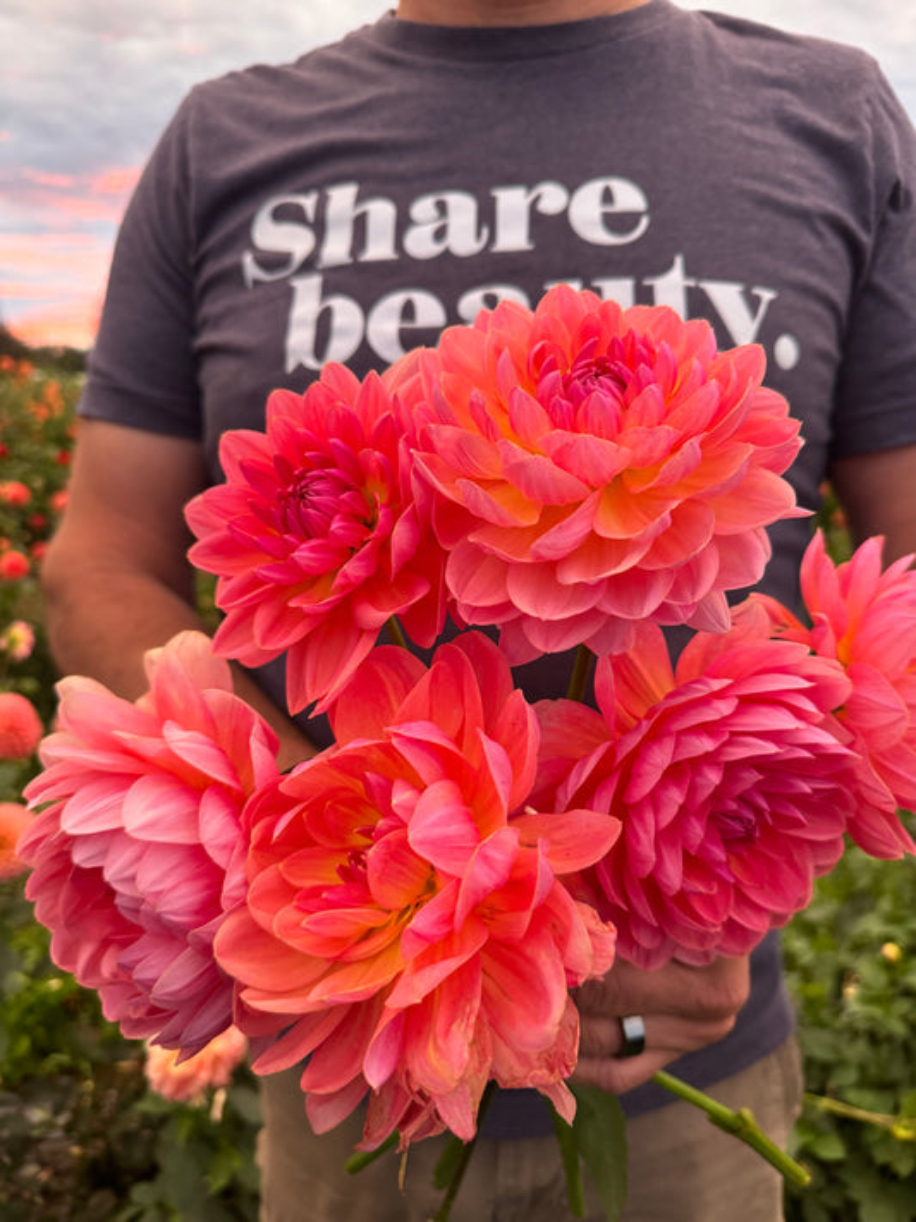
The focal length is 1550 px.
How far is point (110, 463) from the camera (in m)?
1.038
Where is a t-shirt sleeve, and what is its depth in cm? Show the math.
Pixel: (152, 303)
Edges: (138, 427), (186, 103)
Apparent size = √((186 - 138)² + (427 - 103)²) = 328 px
Real size ≈ 21.5 cm
Distance = focal length · real size / apparent size = 1550 · 21.5 / 328 = 101.6 cm
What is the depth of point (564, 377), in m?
0.542
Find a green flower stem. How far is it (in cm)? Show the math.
Pixel: (738, 1128)
Edges: (659, 1071), (810, 1181)
Apparent size = √((810 - 659)² + (1181 - 1071)²) = 187 px
Real size ≈ 8.1 cm
Distance = focal length · real size / apparent size = 1550 · 8.1 / 187 = 67.1 cm
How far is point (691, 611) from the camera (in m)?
0.529
